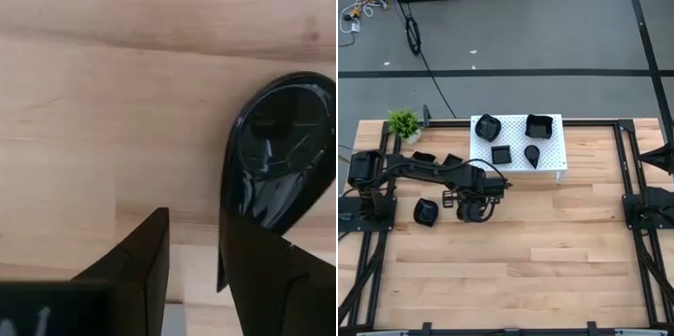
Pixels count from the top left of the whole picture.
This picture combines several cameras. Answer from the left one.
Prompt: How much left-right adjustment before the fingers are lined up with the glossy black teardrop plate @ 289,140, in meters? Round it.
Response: right 0.03 m

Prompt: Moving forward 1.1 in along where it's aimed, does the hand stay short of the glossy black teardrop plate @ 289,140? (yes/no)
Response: no

